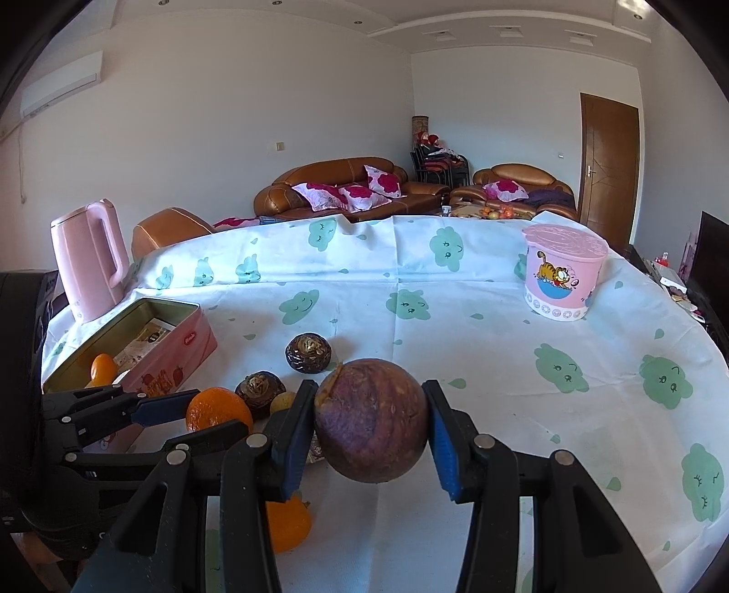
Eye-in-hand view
[request] i need the depth for pixel [311, 521]
[reply] 0.12 meters
[request] i need the depth for pixel [255, 137]
[reply] 2.09 meters
[request] i need the depth for pixel [488, 101]
[reply] 2.84 meters
[request] i need the depth for pixel [412, 187]
[reply] 3.12 meters
[request] i need the depth for pixel [218, 392]
[reply] 0.16 meters
